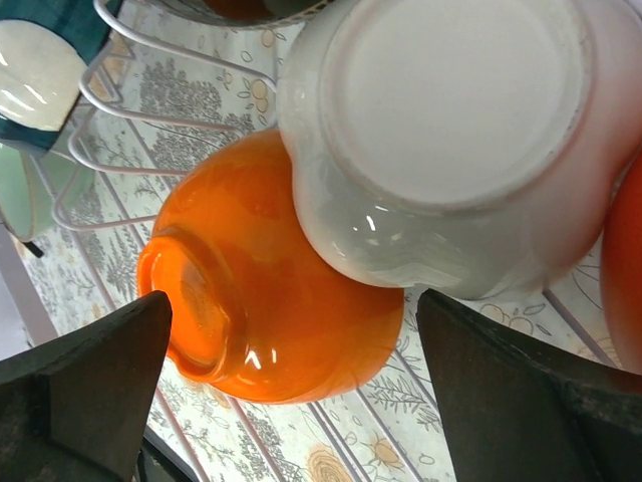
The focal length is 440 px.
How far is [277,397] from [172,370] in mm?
253

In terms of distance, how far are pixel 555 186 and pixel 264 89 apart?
160 millimetres

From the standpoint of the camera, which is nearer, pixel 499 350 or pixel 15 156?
pixel 499 350

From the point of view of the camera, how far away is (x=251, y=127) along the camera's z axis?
22.7cm

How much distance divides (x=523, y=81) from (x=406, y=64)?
0.073 feet

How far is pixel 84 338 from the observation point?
0.10 meters

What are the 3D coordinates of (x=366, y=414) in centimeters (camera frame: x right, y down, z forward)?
(2.3, 8.9, 22.3)

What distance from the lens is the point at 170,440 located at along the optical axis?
1.316ft

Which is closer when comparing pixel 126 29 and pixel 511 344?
pixel 511 344

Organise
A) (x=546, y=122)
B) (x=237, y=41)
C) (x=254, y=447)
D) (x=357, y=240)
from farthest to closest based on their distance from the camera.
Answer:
(x=254, y=447) → (x=237, y=41) → (x=357, y=240) → (x=546, y=122)

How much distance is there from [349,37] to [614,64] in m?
0.05

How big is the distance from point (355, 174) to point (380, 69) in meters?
0.02

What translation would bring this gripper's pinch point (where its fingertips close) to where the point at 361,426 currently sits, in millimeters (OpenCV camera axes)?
(31, 77, 78)

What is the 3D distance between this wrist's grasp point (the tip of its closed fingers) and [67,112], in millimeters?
121

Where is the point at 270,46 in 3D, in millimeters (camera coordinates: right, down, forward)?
(-24, -92, 205)

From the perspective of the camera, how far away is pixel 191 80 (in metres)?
0.25

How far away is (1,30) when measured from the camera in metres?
0.15

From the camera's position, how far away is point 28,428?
0.224 ft

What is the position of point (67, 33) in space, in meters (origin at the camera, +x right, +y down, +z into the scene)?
(-0.094, -0.077, 0.155)

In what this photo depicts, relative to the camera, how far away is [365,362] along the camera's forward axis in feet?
0.49

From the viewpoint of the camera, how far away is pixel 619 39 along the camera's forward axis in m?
0.09

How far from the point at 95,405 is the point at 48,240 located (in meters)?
0.49

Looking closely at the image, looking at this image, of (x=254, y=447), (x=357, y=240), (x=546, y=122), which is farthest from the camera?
(x=254, y=447)

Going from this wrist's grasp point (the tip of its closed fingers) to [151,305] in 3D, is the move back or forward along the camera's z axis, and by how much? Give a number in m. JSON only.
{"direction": "back", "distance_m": 0.022}

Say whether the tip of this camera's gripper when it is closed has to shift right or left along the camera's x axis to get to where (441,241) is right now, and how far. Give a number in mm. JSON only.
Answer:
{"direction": "right", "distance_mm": 36}

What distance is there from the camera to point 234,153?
150 millimetres

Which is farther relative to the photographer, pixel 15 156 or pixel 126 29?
pixel 15 156
